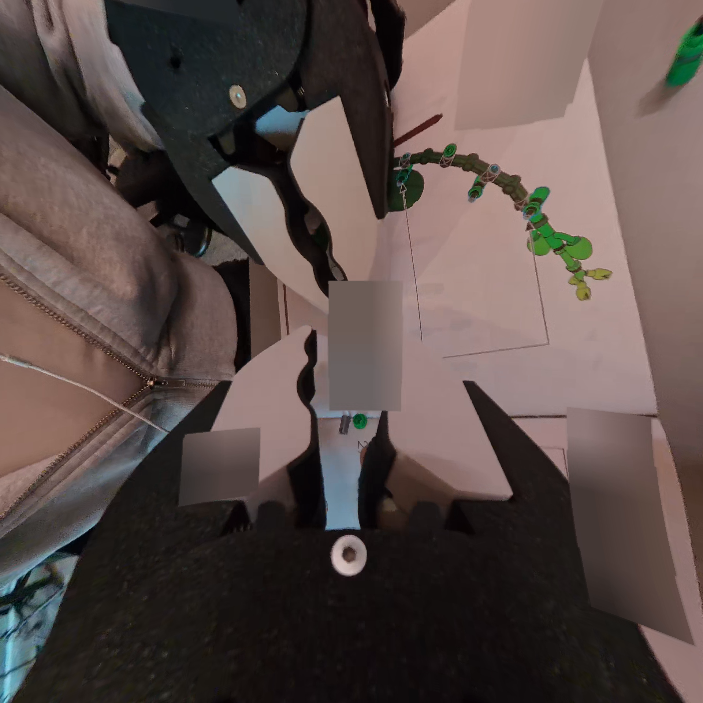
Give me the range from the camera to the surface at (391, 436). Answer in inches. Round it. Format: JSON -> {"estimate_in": 3}
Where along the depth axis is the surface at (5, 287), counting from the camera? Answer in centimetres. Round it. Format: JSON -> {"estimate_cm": 18}
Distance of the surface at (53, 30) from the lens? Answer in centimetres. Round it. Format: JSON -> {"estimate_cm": 22}
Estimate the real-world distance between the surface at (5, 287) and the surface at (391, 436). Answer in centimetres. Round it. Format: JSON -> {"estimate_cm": 25}
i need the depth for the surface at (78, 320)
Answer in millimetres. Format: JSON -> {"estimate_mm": 198}
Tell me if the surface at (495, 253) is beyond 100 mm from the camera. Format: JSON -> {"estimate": true}
